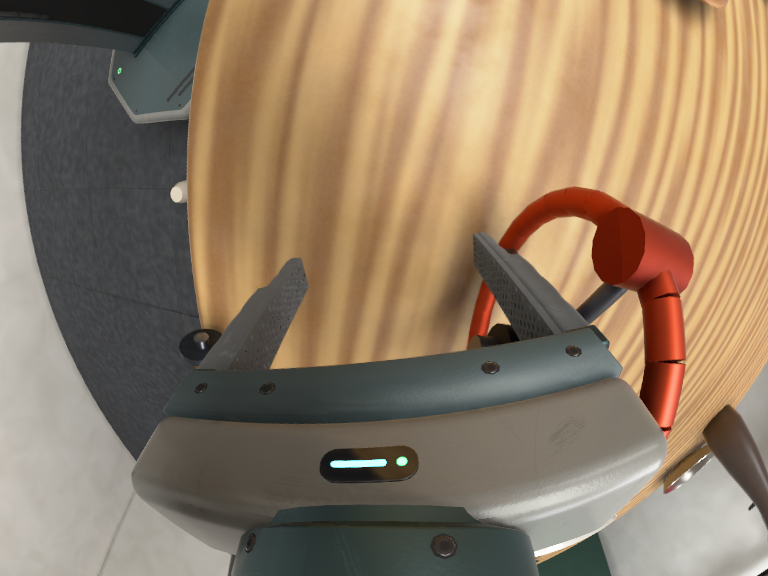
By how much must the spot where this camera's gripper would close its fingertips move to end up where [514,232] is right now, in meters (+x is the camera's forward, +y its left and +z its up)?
(-0.017, -0.085, 0.019)

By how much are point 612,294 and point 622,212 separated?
3.5 centimetres

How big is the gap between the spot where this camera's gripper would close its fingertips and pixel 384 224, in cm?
4.1

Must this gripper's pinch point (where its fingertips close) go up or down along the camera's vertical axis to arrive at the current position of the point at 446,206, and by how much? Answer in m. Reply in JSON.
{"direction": "up", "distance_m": 0.044}

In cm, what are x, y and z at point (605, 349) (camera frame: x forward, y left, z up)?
(6.6, -6.0, -1.7)

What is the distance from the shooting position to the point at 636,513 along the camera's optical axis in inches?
72.07

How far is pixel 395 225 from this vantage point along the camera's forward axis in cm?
23.4

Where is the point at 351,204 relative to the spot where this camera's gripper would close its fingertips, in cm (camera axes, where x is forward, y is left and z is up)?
(1.9, 2.8, 4.5)

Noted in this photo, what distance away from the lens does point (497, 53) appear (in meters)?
0.167

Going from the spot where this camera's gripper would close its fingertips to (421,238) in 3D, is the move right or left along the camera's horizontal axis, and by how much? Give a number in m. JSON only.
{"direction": "right", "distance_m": 0.027}

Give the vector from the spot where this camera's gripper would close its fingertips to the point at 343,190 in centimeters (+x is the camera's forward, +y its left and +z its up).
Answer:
(1.4, 3.4, 5.5)

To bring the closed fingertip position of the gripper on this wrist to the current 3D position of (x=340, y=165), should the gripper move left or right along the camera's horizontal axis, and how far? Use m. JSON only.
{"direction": "left", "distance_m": 0.035}

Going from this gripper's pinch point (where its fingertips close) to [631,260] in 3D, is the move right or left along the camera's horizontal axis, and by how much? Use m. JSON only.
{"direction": "right", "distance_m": 0.077}

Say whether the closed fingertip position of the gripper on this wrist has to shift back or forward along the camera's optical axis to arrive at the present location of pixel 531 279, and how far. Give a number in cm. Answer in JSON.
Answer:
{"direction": "back", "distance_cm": 8.0}

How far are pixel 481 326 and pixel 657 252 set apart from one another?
0.568 feet

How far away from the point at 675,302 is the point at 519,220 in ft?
0.412

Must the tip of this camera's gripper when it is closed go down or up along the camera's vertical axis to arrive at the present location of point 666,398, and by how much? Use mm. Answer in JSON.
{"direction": "down", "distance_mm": 53}

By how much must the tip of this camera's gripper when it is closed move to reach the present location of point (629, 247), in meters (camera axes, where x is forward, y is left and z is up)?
(-0.132, -0.077, -0.006)

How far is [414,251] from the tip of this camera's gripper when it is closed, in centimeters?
4.4

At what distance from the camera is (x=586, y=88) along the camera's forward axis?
0.563 ft
